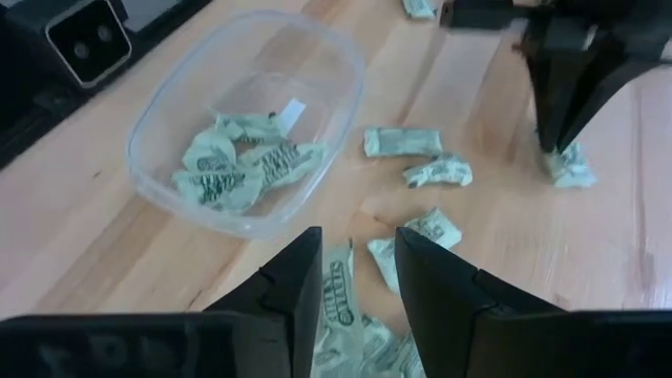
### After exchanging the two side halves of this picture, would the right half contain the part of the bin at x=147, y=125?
yes

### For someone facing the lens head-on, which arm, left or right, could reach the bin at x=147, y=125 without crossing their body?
right

